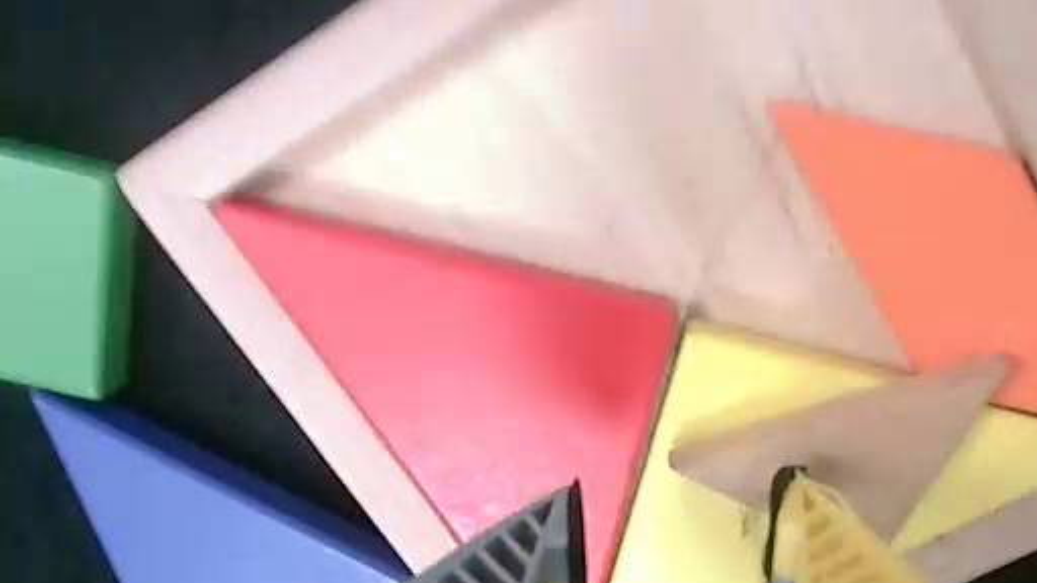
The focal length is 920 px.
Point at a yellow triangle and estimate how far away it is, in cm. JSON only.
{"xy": [699, 549], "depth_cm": 14.8}
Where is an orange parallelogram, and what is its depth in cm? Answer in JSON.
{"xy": [952, 256], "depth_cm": 13.6}
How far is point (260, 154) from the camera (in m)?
0.129
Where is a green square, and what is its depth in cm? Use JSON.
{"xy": [61, 266], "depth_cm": 13.3}
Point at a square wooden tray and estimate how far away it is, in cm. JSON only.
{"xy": [610, 126], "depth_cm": 13.3}
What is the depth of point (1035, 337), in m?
0.139
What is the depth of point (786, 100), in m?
0.132
